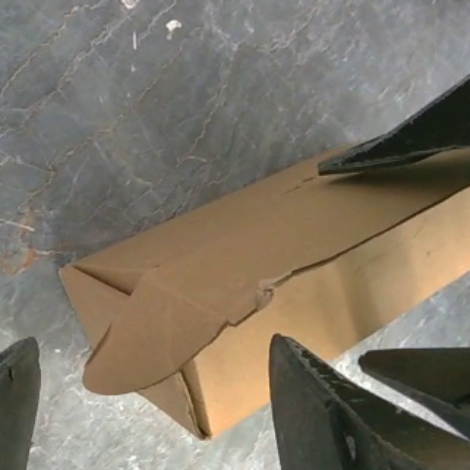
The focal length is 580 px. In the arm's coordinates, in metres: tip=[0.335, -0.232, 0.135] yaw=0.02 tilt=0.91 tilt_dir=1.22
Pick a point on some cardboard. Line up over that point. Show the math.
Cardboard: at (170, 344)
Spot straight below the gripper: (127, 345)
Offset right in the picture ≈ 0.007 m
Offset up in the picture ≈ 0.001 m
Picture right, in the arm's axes = (cos(yaw), sin(yaw)) = (cos(0.02), sin(0.02)) = (1.000, 0.020)
Picture up, in the arm's axes = (-sin(yaw), cos(yaw)) = (-0.020, 1.000)
Move = offset right * picture right + offset up * picture up = 0.007 * (1.000, 0.020) + 0.001 * (-0.020, 1.000) = (0.007, 0.001) m
New position = tip + move = (0.335, -0.232) + (0.007, 0.001) = (0.342, -0.231) m
Length of the move = sqrt(0.007^2 + 0.001^2) = 0.007 m
Already lined up (within 0.02 m)? 0.007 < 0.02, so yes
